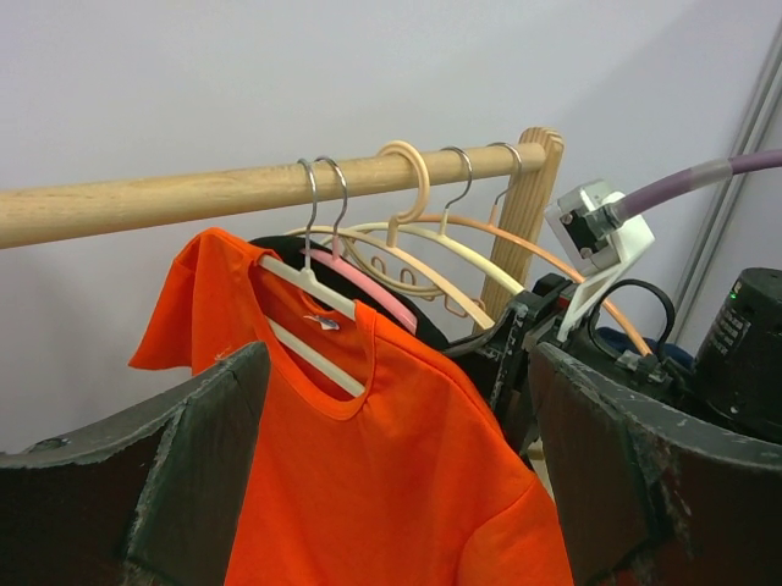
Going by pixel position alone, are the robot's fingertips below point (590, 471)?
No

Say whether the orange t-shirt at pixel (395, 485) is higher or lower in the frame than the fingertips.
Lower

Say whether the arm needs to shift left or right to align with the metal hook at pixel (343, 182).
Left

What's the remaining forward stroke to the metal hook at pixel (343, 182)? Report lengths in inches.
About 7.7 in

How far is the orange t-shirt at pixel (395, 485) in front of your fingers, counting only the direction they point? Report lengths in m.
About 0.030 m

